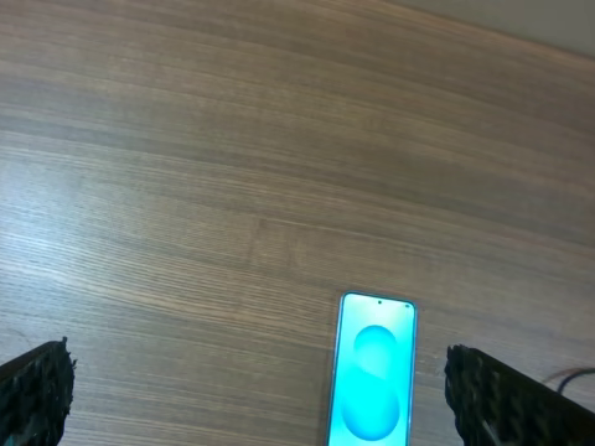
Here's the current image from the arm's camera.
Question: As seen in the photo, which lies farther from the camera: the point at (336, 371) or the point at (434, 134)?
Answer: The point at (434, 134) is further.

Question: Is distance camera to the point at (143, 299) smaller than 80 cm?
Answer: Yes

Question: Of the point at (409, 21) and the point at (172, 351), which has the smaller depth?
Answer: The point at (172, 351) is closer.

